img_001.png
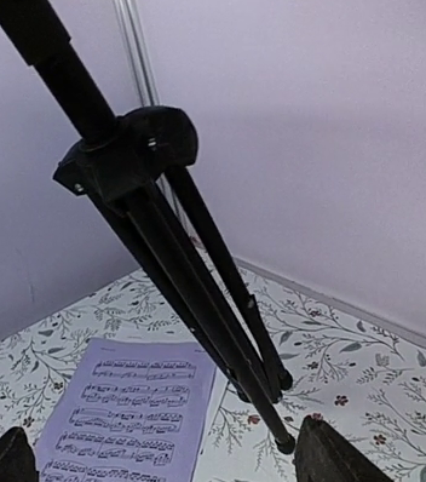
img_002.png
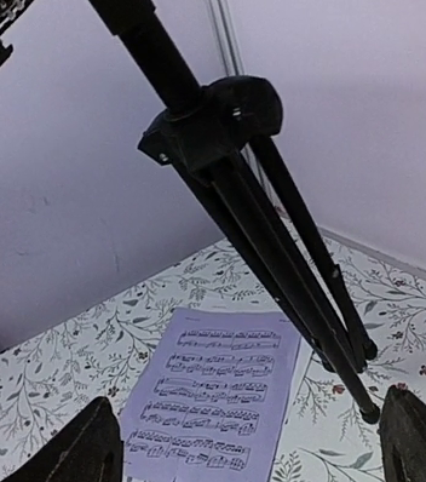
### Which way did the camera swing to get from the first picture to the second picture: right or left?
Left

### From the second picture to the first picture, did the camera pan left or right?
Right

